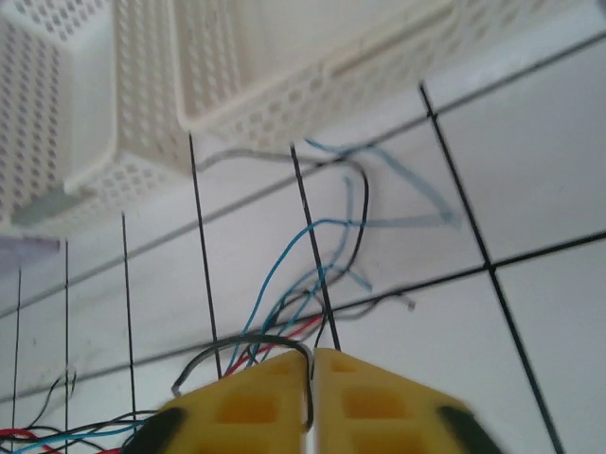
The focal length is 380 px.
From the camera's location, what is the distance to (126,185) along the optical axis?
31.1 centimetres

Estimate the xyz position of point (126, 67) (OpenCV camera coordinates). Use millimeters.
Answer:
(-137, -127, 289)

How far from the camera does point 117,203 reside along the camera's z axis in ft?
1.12

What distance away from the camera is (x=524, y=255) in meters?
0.20

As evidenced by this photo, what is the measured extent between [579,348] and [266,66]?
0.28 metres

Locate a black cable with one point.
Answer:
(309,377)

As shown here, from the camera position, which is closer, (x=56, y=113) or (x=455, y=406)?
(x=455, y=406)

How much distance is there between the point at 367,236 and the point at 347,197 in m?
0.03

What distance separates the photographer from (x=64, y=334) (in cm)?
38.6

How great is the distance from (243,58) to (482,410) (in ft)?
1.00

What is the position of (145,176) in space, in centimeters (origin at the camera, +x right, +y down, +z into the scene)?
(-12.9, -4.5, 30.4)

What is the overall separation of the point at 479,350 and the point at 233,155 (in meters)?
0.23

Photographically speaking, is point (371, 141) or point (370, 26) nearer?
point (370, 26)

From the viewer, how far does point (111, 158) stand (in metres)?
0.26

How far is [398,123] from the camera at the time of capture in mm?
245

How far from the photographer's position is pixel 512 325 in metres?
0.19

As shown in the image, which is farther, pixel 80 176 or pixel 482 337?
pixel 80 176

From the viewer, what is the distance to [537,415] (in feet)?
0.59
